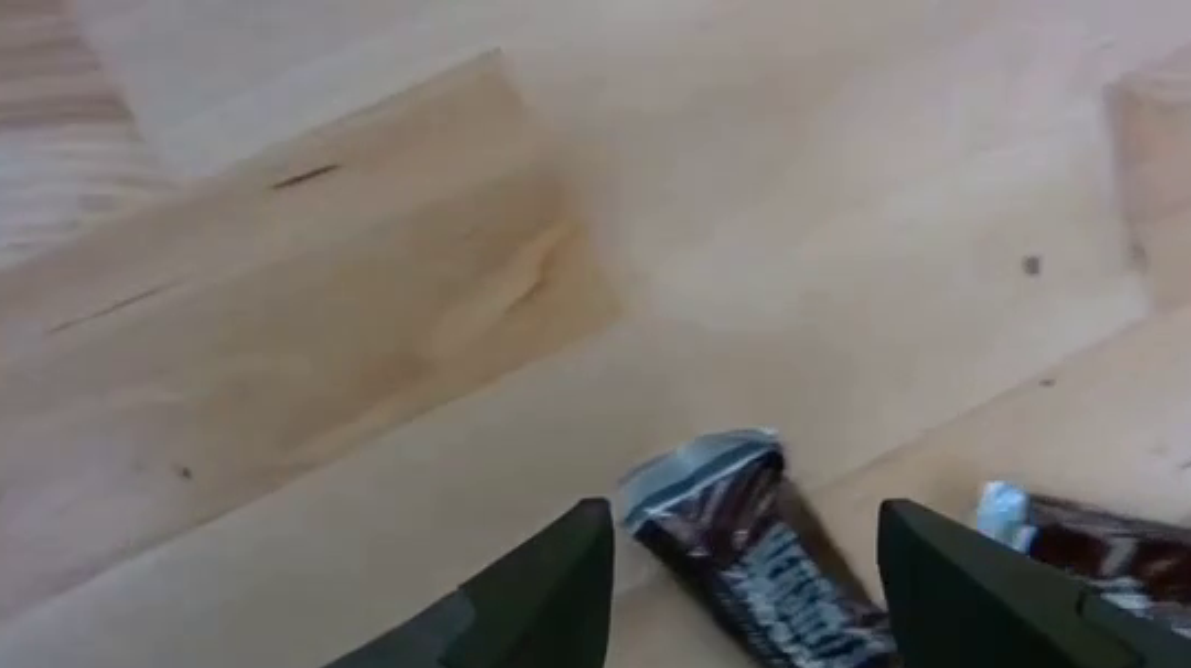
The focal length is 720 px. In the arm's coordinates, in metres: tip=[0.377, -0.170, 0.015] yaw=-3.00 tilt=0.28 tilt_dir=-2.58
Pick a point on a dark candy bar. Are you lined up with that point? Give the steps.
Dark candy bar: pixel (777, 598)
Spot straight below the gripper: (729, 505)
Gap right in the picture ≈ 0.008 m
Gap up in the picture ≈ -0.017 m
Picture right, in the arm's axes = (cos(yaw), sin(yaw)) = (cos(-3.00), sin(-3.00)) = (-0.990, -0.141)
Picture up, in the arm's axes = (-sin(yaw), cos(yaw)) = (0.141, -0.990)
Move = gap right × picture right + gap up × picture up = 0.008 × (-0.990, -0.141) + (-0.017) × (0.141, -0.990) = (-0.010, 0.016) m
Goal = tip + move = (0.377, -0.170) + (-0.010, 0.016) = (0.367, -0.154) m
Length of the move = √((-0.010)² + 0.016²) = 0.019 m
Lined up (within 0.02 m)? 0.019 < 0.02, so yes
